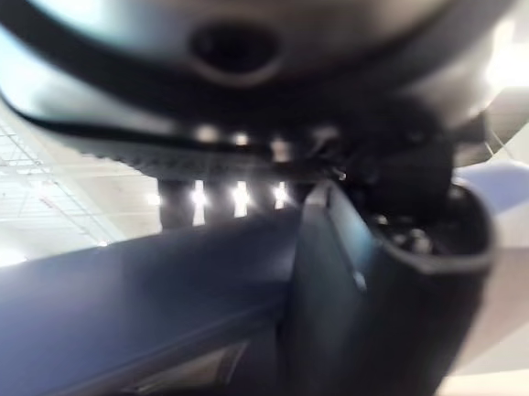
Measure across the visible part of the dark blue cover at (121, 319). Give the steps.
True size ≈ 3.5 cm
Edges: (106, 246), (135, 381)
Apparent size = sqrt((135 - 106)^2 + (381 - 246)^2) = 138 px
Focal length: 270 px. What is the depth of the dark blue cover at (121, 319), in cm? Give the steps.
Distance from the camera = focal length * true size / apparent size = 270 * 3.5 / 138 = 6.8 cm
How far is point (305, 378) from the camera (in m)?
0.063
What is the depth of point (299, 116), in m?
0.048
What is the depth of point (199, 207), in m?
0.090
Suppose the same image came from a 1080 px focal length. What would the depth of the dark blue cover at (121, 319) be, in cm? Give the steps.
Distance from the camera = focal length * true size / apparent size = 1080 * 3.5 / 138 = 27.4 cm
